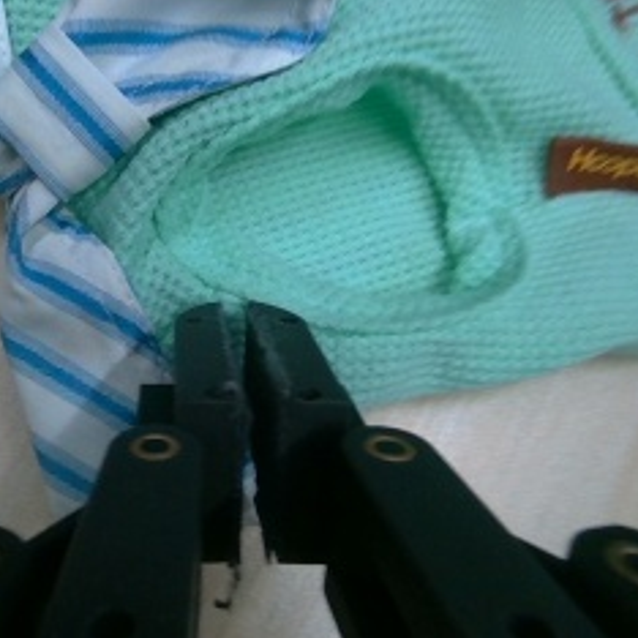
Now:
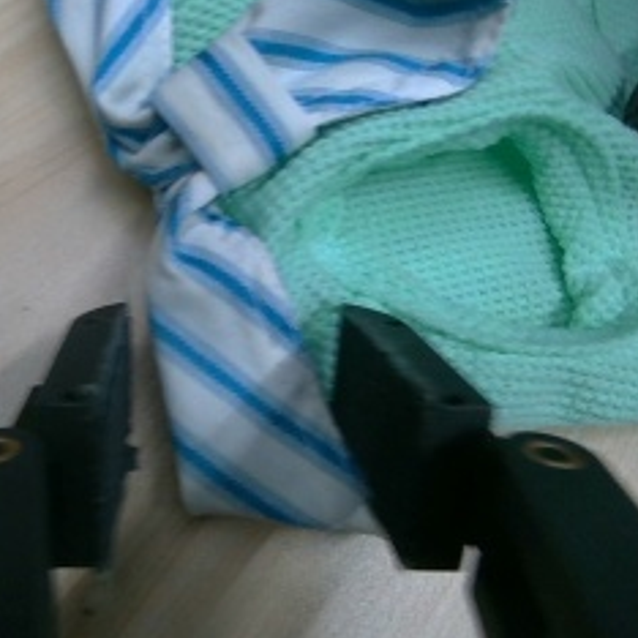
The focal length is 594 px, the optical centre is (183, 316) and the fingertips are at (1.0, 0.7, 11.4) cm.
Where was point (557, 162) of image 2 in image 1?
[429, 112]
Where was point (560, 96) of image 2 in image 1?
[411, 42]
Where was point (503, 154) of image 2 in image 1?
[378, 108]
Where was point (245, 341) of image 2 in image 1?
[102, 352]
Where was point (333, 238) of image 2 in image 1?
[200, 227]
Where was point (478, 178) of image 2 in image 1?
[354, 139]
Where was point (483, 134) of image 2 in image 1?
[339, 94]
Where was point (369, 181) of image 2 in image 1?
[237, 158]
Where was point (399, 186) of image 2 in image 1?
[269, 160]
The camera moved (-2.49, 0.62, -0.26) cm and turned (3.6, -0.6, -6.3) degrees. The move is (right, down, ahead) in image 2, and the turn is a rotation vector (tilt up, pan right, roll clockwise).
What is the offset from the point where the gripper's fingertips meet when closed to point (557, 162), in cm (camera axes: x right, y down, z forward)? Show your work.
Match in image 1: (429, 112)
Lens distortion: small
With the camera's turn undone = (429, 112) rotated by (-3.6, 0.6, 6.3) degrees = (450, 180)
Disparity in x = 450 − 557 = -107 px
Pixels from centre = 450 − 183 = 267 px
Depth = (focal length × move right − pixels from centre × move ahead) ÷ disparity = (594 × (-2.49) − 267 × (-0.26)) ÷ (-107) = (-1479.06 − (-69.42)) ÷ (-107) = -1409.64 ÷ (-107) = 13.2 cm
Right of the camera = (x − centre x) × depth ÷ focal length = (557 − 183) × 13.2 ÷ 594 = 8.3 cm
Down from the camera = (y − centre y) × depth ÷ focal length = (162 − 316) × 13.2 ÷ 594 = -3.4 cm
Offset = (right, down, depth) − fingertips = (8.3, -3.4, 13.2) − (1.0, 0.7, 11.4) = (7.3, -4.1, 1.8) cm
Would closing now pinch that exact spot? no
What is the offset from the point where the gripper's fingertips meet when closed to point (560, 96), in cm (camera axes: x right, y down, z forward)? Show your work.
Match in image 1: (411, 42)
Lens distortion: small
With the camera's turn undone = (411, 42) rotated by (-3.6, 0.6, 6.3) degrees = (438, 111)
Disparity in x = 438 − 560 = -122 px
Pixels from centre = 438 − 183 = 255 px
Depth = (focal length × move right − pixels from centre × move ahead) ÷ disparity = (594 × (-2.49) − 255 × (-0.26)) ÷ (-122) = (-1479.06 − (-66.3)) ÷ (-122) = -1412.76 ÷ (-122) = 11.6 cm
Right of the camera = (x − centre x) × depth ÷ focal length = (560 − 183) × 11.6 ÷ 594 = 7.4 cm
Down from the camera = (y − centre y) × depth ÷ focal length = (96 − 316) × 11.6 ÷ 594 = -4.3 cm
Offset = (right, down, depth) − fingertips = (7.4, -4.3, 11.6) − (1.0, 0.7, 11.4) = (6.4, -5.0, 0.2) cm
Would closing now pinch that exact spot? no
